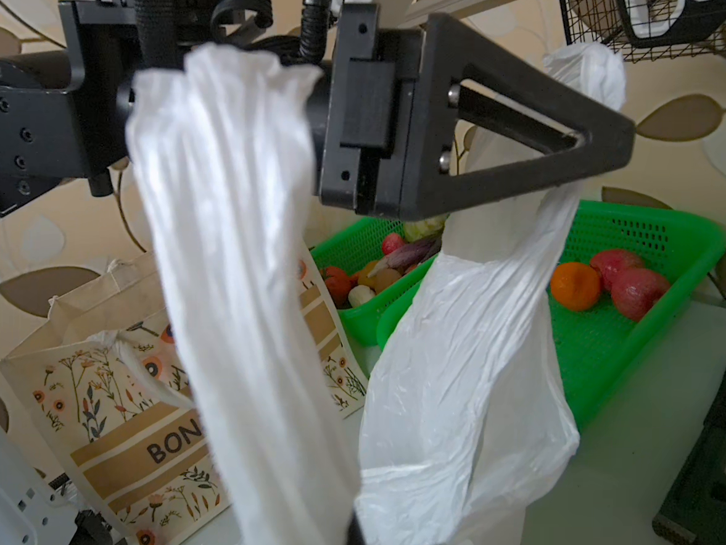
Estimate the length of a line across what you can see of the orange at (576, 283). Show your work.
Real span ≈ 5.9 cm
Endpoints: (568, 308), (583, 264)
Span in the image = √((583 - 568)² + (308 - 264)²) = 46 px
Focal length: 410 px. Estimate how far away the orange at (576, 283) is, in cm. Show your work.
Distance from the camera = focal length × real span / span in the image = 410 × 5.9 / 46 = 52.6 cm
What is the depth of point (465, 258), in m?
0.17
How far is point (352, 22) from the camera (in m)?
0.14
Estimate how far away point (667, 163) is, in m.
0.51
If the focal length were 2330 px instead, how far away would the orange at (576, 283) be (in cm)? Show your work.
Distance from the camera = focal length × real span / span in the image = 2330 × 5.9 / 46 = 298.8 cm
